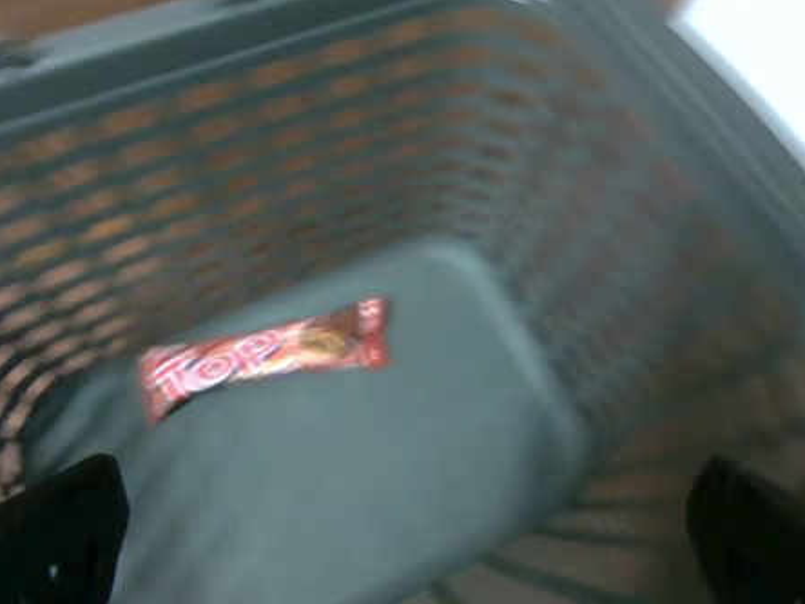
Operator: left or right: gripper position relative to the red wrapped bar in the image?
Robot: right
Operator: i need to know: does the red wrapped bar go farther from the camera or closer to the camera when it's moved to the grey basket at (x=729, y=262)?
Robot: closer
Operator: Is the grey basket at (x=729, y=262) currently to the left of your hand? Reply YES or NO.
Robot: NO.
